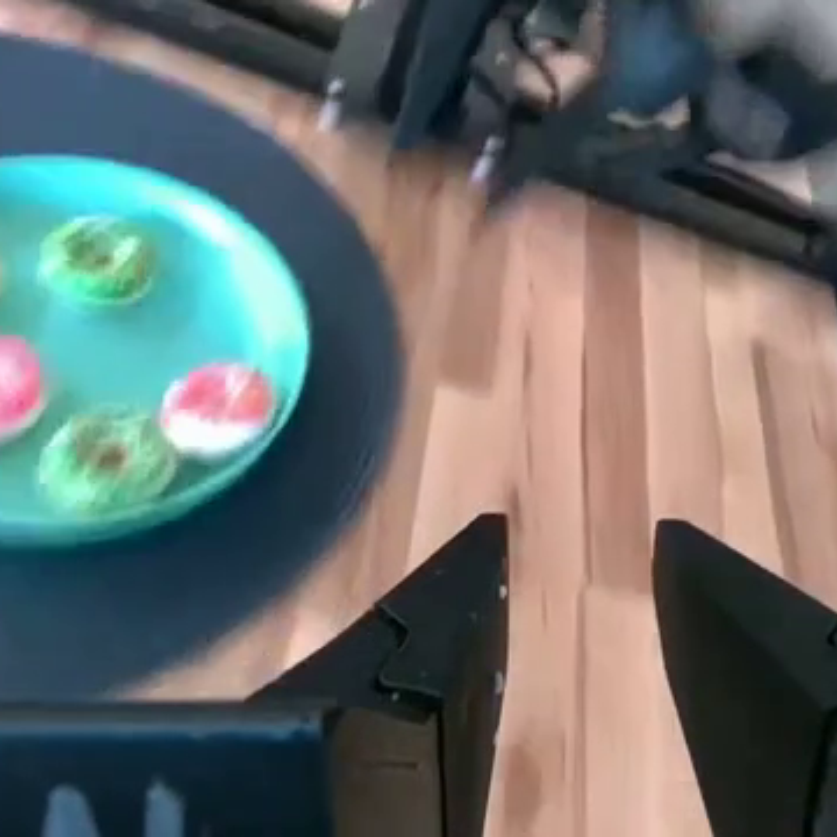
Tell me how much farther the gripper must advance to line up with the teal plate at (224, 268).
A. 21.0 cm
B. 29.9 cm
B
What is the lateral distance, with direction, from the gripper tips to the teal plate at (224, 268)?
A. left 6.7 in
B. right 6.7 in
A
